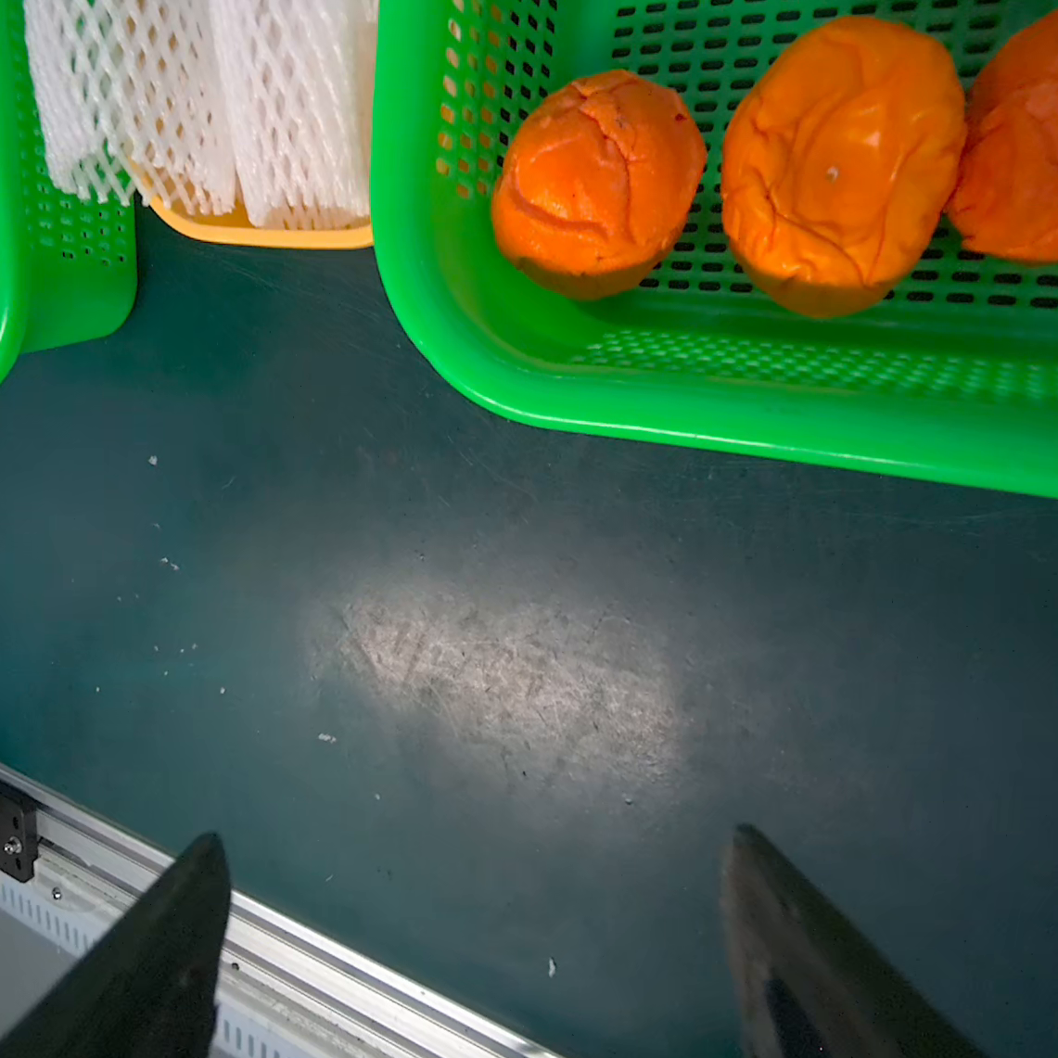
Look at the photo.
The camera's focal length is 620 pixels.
Input: Which side of the perforated green plastic basket at 1019,361 is the orange at 605,159 on in the image, left or right?
1. left 2. right
Output: 1. left
Input: Is the orange at 605,159 narrow enough to fit in a gripper that opens to 4.5 cm?
1. Yes 2. No
Output: 2. No
Input: Toward the orange at 605,159 in the image: is the perforated green plastic basket at 1019,361 moved up or down?
1. up 2. down
Output: 1. up
